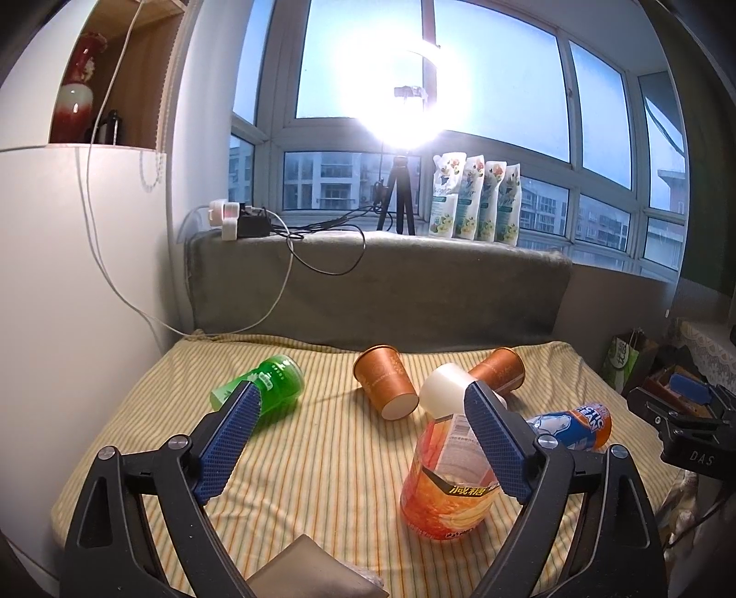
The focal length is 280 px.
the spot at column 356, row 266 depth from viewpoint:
20.0 in
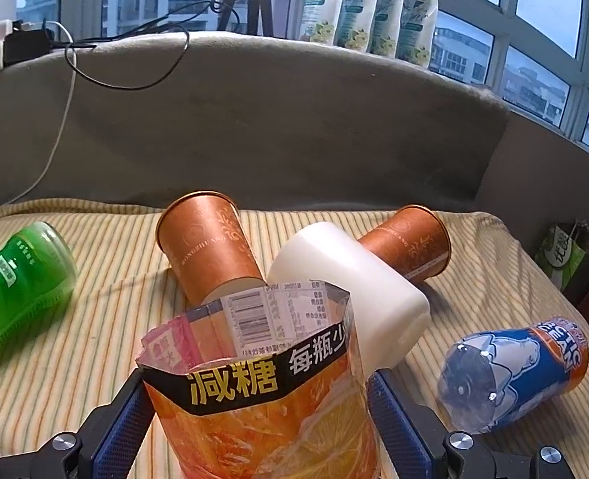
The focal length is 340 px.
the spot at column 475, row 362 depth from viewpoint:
6.6 in
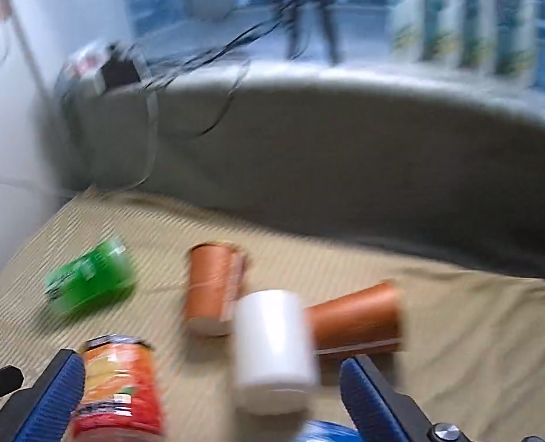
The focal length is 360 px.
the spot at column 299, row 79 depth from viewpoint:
16.5 in
